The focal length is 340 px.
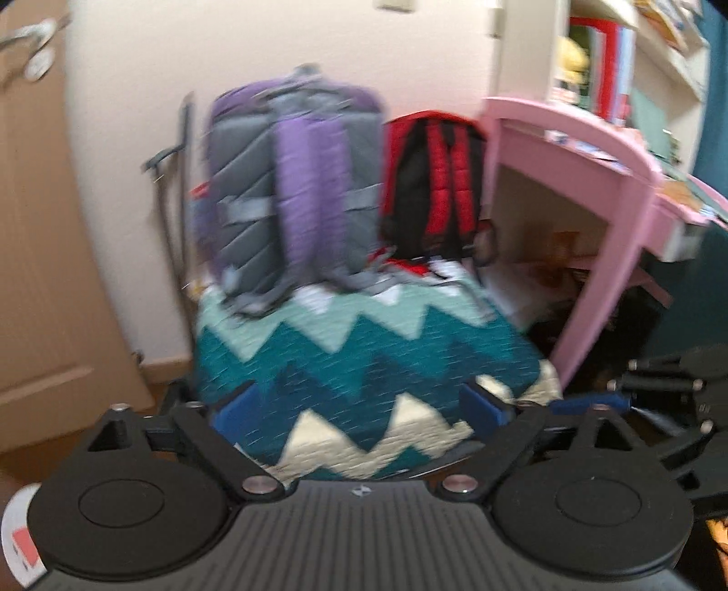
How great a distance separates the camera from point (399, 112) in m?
0.672

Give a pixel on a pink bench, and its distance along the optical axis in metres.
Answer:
(592, 159), 0.472 metres

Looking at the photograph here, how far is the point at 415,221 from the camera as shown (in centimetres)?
72.0

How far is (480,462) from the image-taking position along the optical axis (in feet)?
0.230

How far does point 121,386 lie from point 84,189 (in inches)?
20.29

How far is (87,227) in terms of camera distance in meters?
0.523

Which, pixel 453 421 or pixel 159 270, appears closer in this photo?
pixel 453 421

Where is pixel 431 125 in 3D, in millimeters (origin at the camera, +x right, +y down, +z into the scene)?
(156, -382, 655)

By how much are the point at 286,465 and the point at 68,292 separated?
1.940ft

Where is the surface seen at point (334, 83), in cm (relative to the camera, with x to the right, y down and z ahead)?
(-3.7, -33.2, 44.1)

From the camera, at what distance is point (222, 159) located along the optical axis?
0.454 meters

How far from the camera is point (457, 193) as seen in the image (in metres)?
0.718

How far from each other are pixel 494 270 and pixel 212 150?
83.6 cm

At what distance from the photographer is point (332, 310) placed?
644 mm

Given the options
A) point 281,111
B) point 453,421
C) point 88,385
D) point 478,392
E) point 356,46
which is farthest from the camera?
point 88,385

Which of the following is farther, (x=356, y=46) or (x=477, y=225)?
(x=477, y=225)

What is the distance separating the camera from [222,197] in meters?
0.493

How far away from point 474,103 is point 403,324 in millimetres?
569
